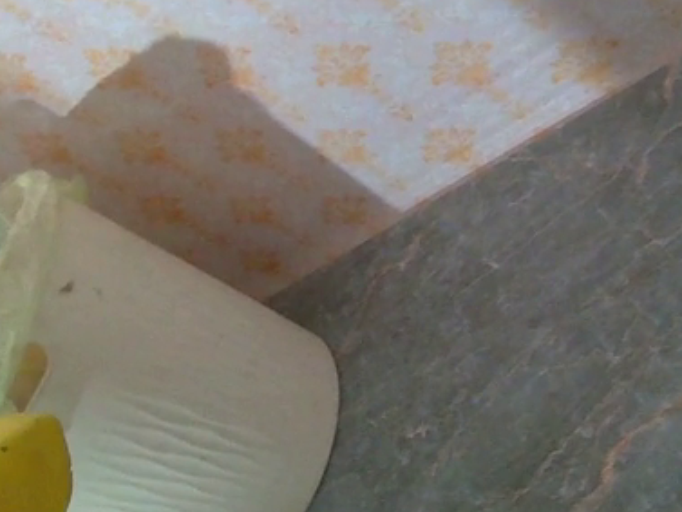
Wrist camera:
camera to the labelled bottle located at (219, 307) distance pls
This image doesn't seem to have a labelled bottle in it.
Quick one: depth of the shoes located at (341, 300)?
The camera can't see the shoes from here.
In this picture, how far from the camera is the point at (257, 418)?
Maybe 57.5cm.
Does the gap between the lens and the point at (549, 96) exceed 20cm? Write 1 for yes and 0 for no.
1
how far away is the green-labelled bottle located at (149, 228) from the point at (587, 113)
There isn't a green-labelled bottle in this view.
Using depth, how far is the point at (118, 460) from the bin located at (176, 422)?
My estimate is 4.4cm.
